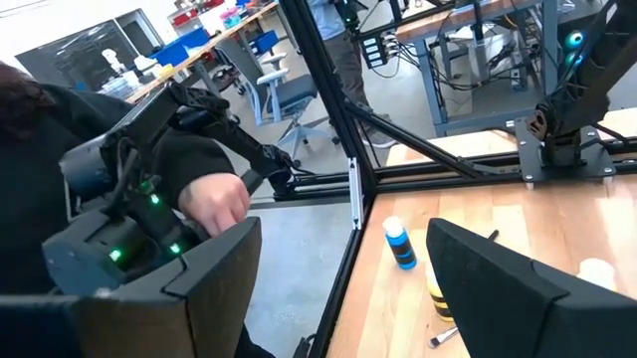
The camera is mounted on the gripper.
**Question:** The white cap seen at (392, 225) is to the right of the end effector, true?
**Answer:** yes

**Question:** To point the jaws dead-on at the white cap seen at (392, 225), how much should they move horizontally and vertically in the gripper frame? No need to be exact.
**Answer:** right 0.11 m / down 0.20 m

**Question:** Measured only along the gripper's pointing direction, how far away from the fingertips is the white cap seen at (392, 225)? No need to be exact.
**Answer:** 0.36 m

